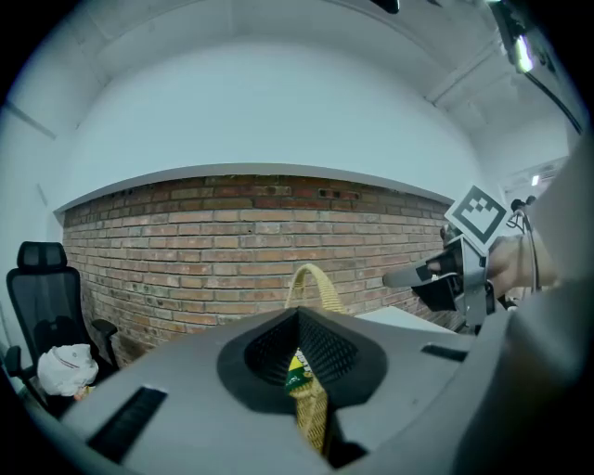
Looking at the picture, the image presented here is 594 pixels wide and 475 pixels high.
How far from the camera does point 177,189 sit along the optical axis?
544 mm

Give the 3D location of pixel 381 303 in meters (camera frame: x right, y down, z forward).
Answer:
(0.493, 0.375, 0.685)

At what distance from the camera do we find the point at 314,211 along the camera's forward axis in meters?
0.650

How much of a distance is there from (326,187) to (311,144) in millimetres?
224

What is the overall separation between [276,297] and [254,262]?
0.183m

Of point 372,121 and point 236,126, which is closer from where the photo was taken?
point 236,126

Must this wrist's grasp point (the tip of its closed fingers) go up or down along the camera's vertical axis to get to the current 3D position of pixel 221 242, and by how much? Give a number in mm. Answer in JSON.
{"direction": "up", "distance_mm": 34}

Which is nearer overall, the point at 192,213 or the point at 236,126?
the point at 236,126

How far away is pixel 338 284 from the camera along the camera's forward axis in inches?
25.45

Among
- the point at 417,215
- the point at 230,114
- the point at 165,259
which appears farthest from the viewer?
the point at 417,215

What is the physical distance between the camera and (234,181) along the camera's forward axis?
595 mm

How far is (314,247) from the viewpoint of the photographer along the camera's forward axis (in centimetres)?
63.9

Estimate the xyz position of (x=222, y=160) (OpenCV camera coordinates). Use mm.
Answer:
(-274, -294, 452)

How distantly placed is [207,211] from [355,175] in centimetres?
68.6

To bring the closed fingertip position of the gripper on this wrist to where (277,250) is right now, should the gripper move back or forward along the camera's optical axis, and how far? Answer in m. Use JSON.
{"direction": "forward", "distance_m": 0.499}

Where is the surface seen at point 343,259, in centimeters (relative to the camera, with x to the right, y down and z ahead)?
(23.6, 10.3, 66.1)

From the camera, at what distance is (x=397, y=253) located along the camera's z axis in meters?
0.725

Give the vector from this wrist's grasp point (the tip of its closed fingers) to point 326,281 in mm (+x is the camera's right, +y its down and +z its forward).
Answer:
(26, -6, 38)

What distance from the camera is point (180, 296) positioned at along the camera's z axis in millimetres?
515

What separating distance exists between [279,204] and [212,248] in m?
0.359

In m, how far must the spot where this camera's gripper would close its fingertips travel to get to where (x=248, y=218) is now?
0.551

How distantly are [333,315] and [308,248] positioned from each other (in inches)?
21.43

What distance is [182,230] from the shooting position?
541 mm

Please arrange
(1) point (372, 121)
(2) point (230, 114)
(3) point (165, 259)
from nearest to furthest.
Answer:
(2) point (230, 114) → (3) point (165, 259) → (1) point (372, 121)

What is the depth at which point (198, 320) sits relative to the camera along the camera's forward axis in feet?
1.708

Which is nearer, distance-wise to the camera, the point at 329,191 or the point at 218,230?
the point at 218,230

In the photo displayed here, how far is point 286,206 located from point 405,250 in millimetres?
761
